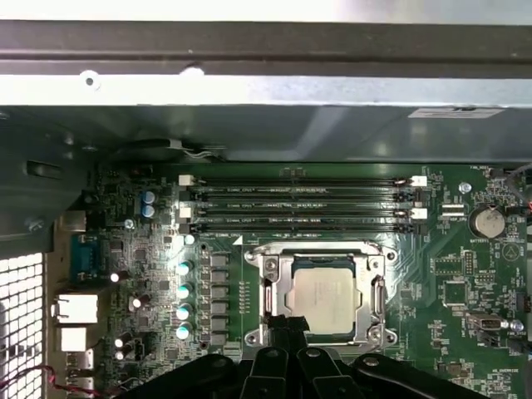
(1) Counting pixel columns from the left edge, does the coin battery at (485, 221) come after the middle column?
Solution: yes
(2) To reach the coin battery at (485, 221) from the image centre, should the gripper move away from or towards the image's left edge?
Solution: away from
